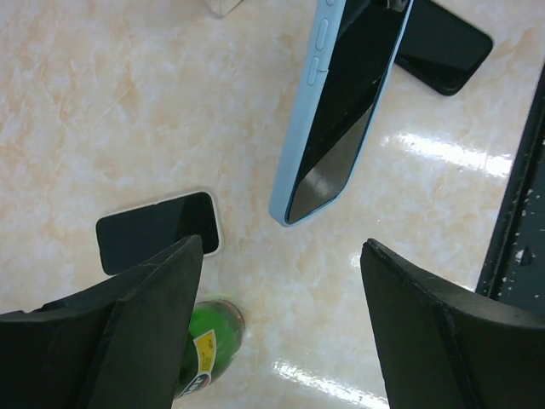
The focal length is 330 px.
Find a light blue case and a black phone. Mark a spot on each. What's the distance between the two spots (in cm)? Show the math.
Light blue case: at (307, 98), depth ≈ 14.4 cm
Black phone: at (444, 50), depth ≈ 35.5 cm
Gap across the image ≈ 20.6 cm
Depth gap = 35.5 - 14.4 = 21.1 cm
Total distance = √(gap across the image² + depth gap²) = √(20.6² + 21.1²) = 29.5 cm
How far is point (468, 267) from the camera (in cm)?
34.3
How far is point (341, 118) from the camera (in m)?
0.16
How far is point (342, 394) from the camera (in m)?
0.35
